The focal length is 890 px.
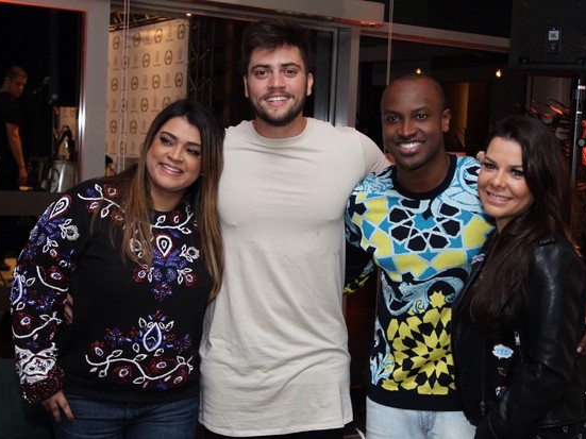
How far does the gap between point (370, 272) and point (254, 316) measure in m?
0.50

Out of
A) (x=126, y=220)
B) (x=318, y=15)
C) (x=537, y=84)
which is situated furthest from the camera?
(x=537, y=84)

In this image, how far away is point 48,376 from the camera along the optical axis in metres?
2.42

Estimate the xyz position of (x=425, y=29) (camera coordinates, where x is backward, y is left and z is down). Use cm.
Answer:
(-572, -85, -122)

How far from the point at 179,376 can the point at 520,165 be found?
109 centimetres

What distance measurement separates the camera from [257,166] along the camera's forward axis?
8.60 feet

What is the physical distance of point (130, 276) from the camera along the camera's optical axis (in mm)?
2418

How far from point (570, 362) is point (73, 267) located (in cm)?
132

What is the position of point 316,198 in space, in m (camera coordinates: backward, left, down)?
(-2.61, -0.07, -0.06)

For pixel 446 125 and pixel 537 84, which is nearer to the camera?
pixel 446 125

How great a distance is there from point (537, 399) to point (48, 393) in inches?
50.2

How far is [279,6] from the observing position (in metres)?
4.95

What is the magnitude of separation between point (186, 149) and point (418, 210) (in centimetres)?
68

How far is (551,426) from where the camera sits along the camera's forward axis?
216 centimetres

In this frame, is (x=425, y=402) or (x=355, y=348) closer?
(x=425, y=402)

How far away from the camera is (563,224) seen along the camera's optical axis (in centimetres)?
215

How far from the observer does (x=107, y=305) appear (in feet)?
7.95

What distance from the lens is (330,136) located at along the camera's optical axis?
273 cm

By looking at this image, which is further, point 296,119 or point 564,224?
point 296,119

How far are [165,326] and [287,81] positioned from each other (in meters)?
0.80

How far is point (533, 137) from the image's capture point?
7.08 feet

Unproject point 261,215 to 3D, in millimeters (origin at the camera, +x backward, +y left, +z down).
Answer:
(-2565, 92, -12)

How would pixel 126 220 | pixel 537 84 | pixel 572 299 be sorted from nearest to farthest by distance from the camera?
pixel 572 299 < pixel 126 220 < pixel 537 84
